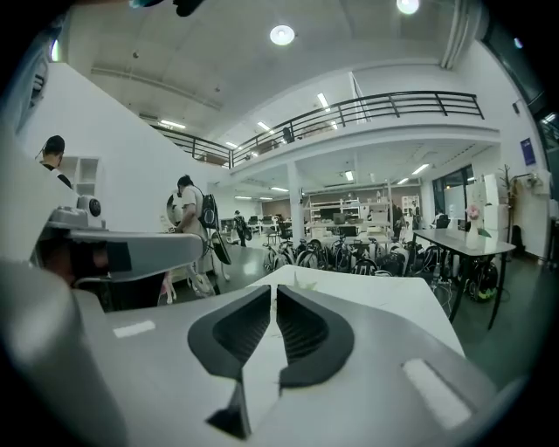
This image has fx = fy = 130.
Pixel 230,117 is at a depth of 4215 mm.
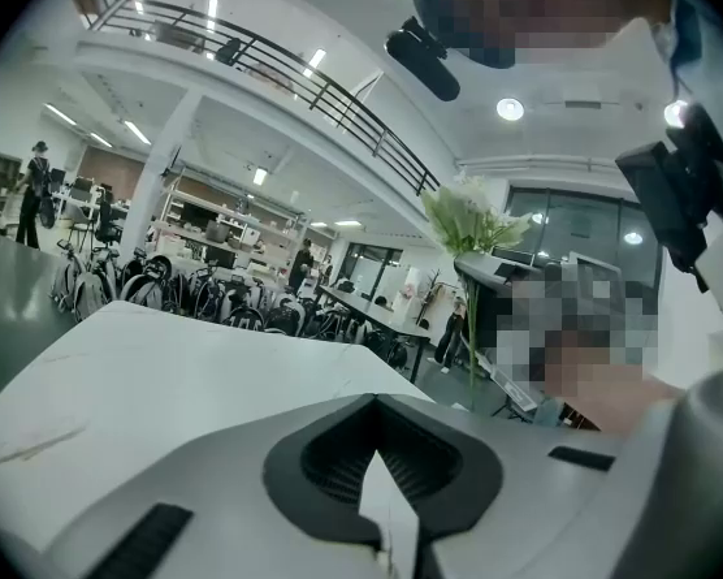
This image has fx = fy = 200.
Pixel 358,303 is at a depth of 1744 mm.
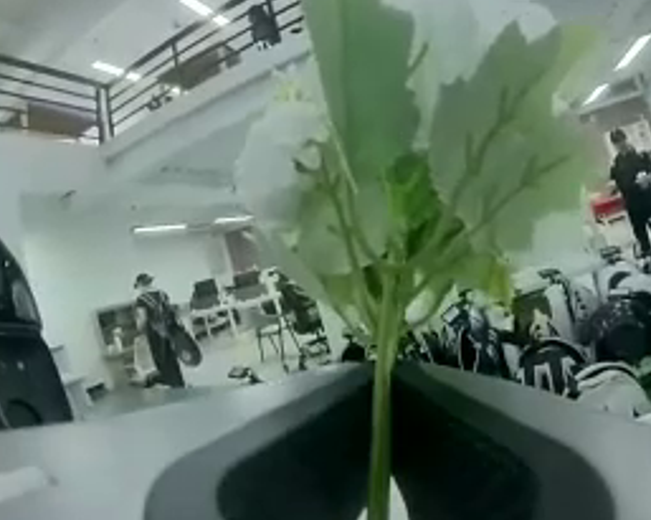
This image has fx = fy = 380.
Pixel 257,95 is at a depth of 3093 mm.
